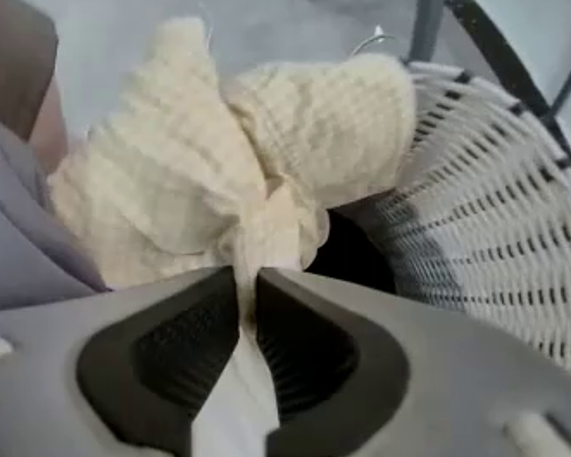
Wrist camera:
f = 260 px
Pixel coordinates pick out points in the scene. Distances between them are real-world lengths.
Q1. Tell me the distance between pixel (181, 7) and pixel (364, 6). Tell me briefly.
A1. Approximately 53.8 centimetres.

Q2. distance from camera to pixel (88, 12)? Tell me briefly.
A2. Roughly 55.8 centimetres.

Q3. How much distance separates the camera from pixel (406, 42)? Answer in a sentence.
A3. Pixel (406, 42) sits about 50.0 centimetres away.

